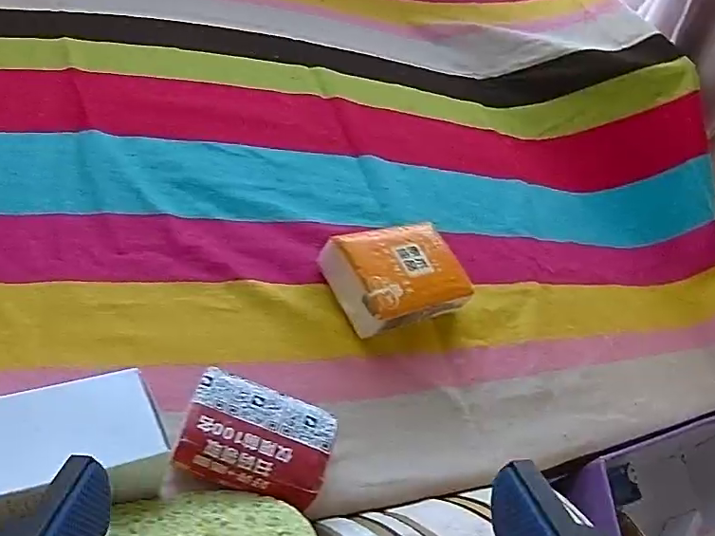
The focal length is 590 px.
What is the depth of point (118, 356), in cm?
24.8
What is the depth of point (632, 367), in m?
0.381
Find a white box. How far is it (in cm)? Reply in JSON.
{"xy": [44, 452], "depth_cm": 17.3}
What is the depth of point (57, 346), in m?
0.239
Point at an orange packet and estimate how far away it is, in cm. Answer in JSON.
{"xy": [396, 277], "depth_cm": 29.6}
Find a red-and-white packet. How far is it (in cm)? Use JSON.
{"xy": [257, 440], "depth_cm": 21.4}
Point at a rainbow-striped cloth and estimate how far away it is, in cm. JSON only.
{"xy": [25, 182], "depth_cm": 28.0}
